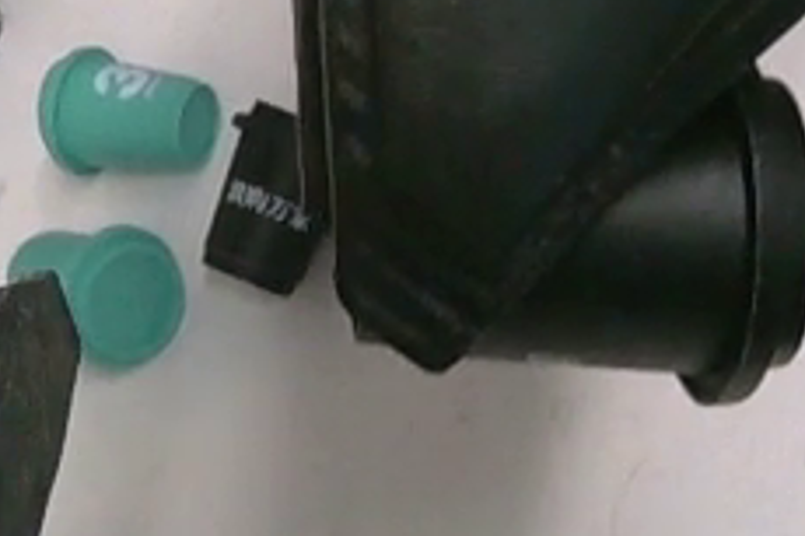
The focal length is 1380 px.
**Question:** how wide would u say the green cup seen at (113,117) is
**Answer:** 1.1 inches

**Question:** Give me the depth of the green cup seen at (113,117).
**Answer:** 14.5 inches

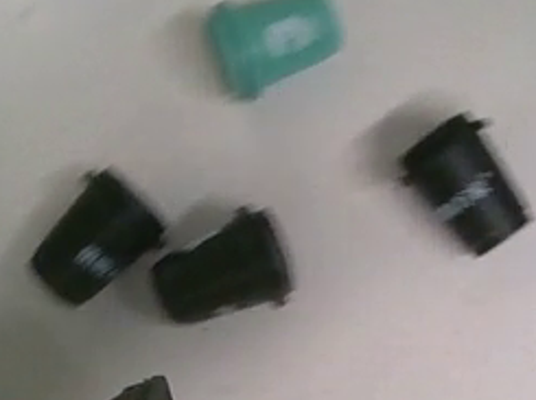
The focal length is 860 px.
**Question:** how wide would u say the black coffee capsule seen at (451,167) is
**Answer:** 1.1 inches

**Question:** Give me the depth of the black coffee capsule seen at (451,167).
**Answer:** 11.1 inches

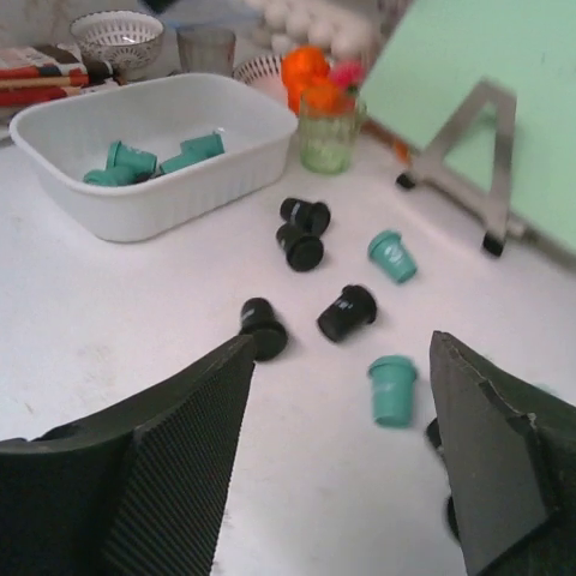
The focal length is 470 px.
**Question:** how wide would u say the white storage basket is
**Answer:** 9.2 inches

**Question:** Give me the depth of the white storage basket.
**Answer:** 17.8 inches

